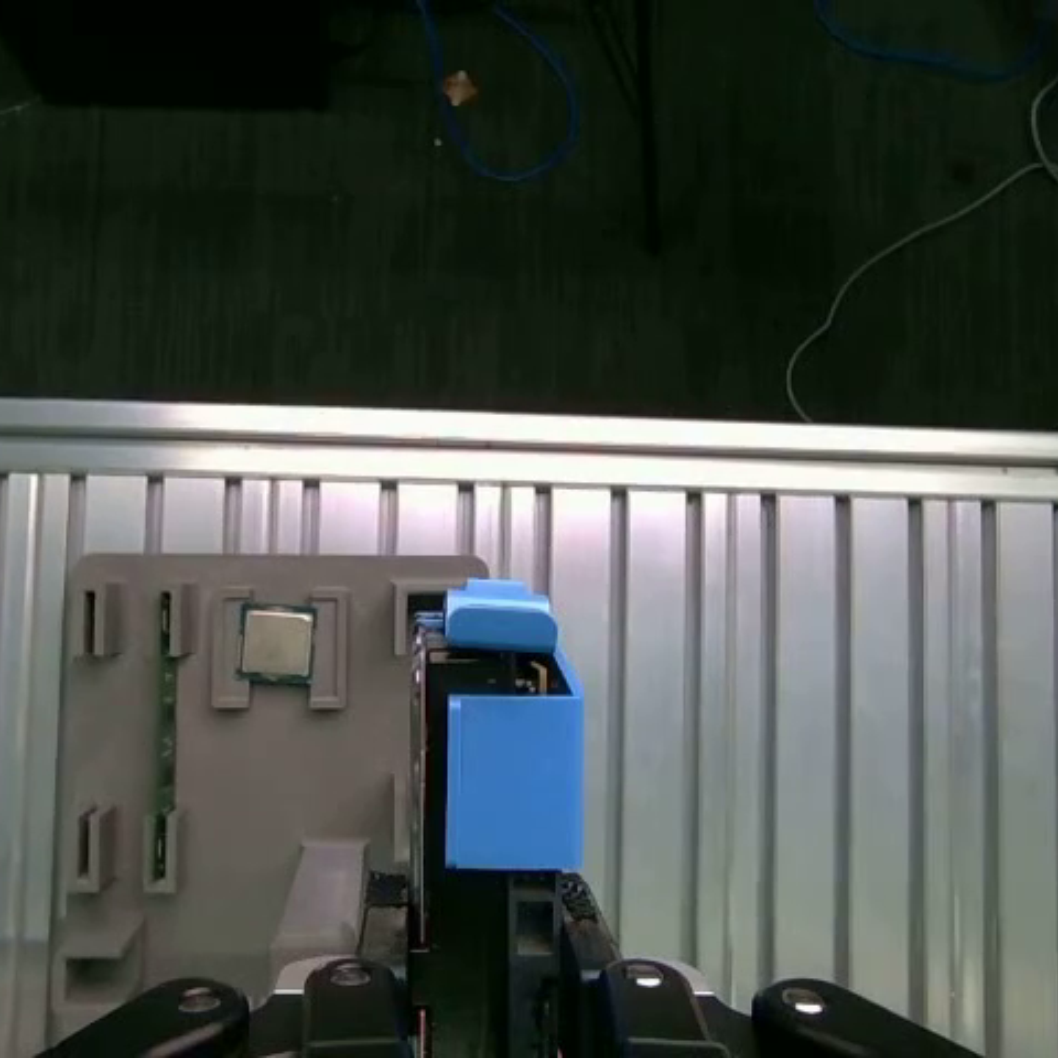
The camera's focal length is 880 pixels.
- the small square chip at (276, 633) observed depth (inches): 16.5
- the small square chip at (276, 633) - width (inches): 1.3
